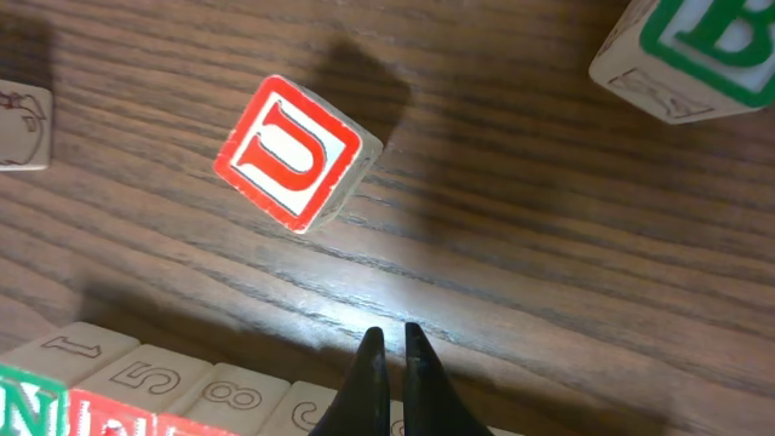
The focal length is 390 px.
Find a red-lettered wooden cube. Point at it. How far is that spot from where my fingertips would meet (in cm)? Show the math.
Where the fingertips would meet: pixel (382, 360), depth ≈ 9.5 cm
Red-lettered wooden cube: pixel (297, 156), depth ≈ 9.8 cm
Forward = object depth − fingertip depth = 9.8 − 9.5 = 0.3 cm
Right of the fingertips ≈ -2.1 cm
Down from the fingertips ≈ -5.0 cm
Straight-line distance = √(forward² + right² + down²) = √(0.3² + (-2.1)² + (-5.0)²) = 5.4 cm
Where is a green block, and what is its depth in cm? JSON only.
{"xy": [33, 395], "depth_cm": 12.1}
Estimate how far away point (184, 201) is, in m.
0.137
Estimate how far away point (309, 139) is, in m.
0.097
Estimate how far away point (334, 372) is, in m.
0.136
